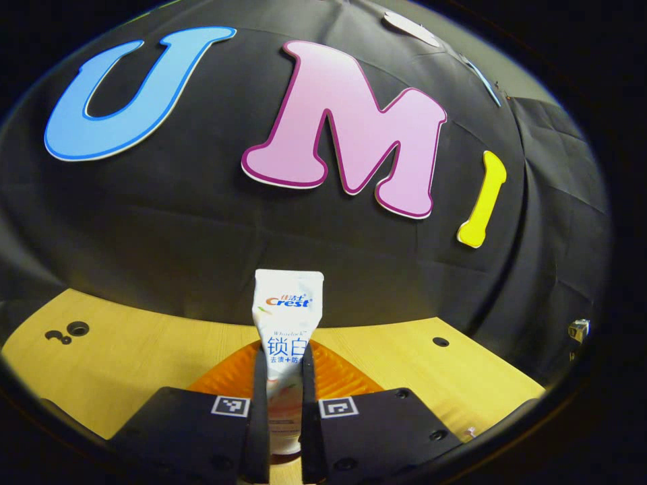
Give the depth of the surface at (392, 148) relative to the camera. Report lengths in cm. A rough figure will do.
~32 centimetres
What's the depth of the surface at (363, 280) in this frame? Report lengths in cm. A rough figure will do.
~41 centimetres
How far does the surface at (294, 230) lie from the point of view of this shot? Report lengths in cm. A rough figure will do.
~32 centimetres
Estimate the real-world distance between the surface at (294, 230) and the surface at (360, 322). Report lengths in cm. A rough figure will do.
~32 centimetres
